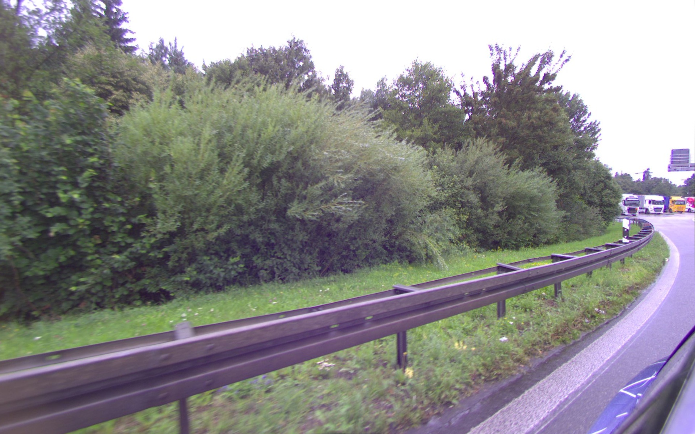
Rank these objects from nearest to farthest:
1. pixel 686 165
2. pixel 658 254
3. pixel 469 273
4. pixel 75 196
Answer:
pixel 75 196 < pixel 469 273 < pixel 658 254 < pixel 686 165

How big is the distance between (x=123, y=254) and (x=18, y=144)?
2.17m

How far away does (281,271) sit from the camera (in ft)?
27.1

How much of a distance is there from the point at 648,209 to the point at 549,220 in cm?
8333

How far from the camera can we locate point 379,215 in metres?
10.3

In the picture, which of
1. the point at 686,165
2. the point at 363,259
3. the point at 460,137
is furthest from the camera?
the point at 686,165

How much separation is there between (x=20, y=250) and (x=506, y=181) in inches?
645

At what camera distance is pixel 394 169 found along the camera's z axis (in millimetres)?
9133

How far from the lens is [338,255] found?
10389mm

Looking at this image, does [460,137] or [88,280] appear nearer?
[88,280]

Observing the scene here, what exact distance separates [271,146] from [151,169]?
2363 millimetres

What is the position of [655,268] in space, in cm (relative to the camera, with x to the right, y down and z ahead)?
(809, 138, 929)

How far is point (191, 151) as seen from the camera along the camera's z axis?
6.23 meters

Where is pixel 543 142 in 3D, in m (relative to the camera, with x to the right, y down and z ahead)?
(11.67, -3.95, 20.95)

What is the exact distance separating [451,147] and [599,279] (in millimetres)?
10433

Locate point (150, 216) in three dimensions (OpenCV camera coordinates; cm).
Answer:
(-413, 8, 773)

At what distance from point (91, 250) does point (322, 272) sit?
5192 mm

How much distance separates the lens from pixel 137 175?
22.7 ft

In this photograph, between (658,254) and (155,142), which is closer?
(155,142)

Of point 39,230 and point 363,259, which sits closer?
point 39,230

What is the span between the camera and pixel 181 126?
22.8ft

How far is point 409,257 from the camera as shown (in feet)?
35.5

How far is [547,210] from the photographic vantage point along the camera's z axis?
16.9 m
